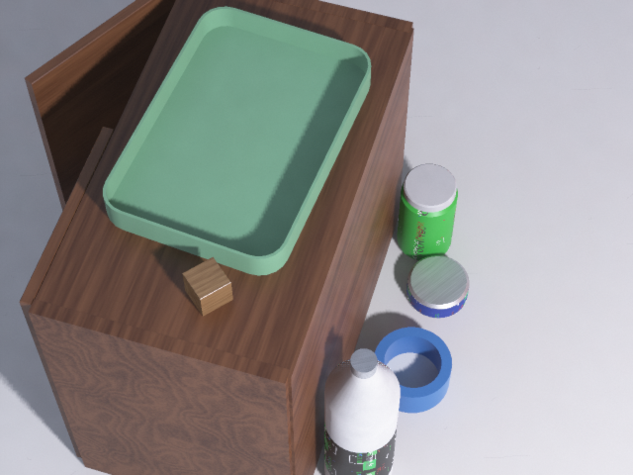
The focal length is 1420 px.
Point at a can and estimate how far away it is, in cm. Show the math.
Pixel: (437, 286)
Edges: (434, 316), (441, 255)
Span in the image = √((441 - 434)² + (316 - 255)²) = 61 px
Real span ≈ 8.8 cm
Depth = focal length · real span / span in the image = 1420 · 8.8 / 61 = 204.9 cm
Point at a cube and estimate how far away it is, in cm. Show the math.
Pixel: (208, 286)
Edges: (197, 266), (219, 306)
Span in the image = √((219 - 197)² + (306 - 266)²) = 46 px
Real span ≈ 4.8 cm
Depth = focal length · real span / span in the image = 1420 · 4.8 / 46 = 148.2 cm
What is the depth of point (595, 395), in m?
1.905
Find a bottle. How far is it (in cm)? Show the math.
Pixel: (360, 417)
Edges: (324, 411), (398, 411)
Span in the image = 398 - 324 = 74 px
Real span ≈ 8.5 cm
Depth = focal length · real span / span in the image = 1420 · 8.5 / 74 = 163.1 cm
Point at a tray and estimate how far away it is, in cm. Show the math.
Pixel: (238, 140)
Edges: (155, 97), (326, 179)
Span in the image = √((326 - 155)² + (179 - 97)²) = 190 px
Real span ≈ 22.0 cm
Depth = focal length · real span / span in the image = 1420 · 22.0 / 190 = 164.4 cm
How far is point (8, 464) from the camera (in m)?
1.857
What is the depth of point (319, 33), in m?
1.697
